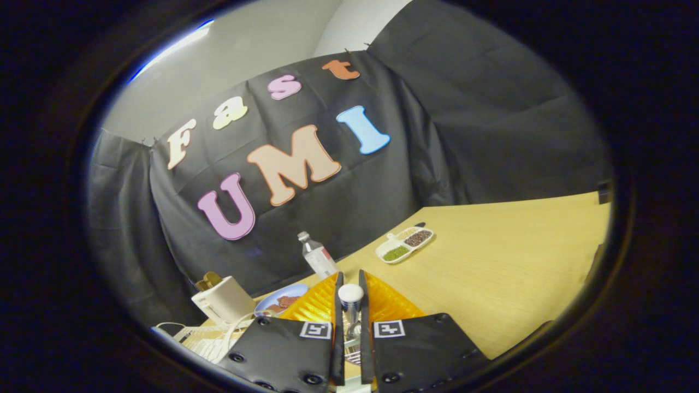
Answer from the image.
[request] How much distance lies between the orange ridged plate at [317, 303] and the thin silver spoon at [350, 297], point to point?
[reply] 2.2 centimetres
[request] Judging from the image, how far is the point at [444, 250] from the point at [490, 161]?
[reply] 58.4 centimetres
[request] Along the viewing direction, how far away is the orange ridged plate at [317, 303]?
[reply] 8.6 centimetres
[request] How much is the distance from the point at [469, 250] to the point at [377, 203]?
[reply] 50.0 centimetres
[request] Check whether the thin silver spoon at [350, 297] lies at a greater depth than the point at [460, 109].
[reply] no
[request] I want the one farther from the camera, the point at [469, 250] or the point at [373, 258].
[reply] the point at [373, 258]
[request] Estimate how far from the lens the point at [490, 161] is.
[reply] 59.8 centimetres
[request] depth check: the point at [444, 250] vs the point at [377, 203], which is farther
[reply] the point at [377, 203]
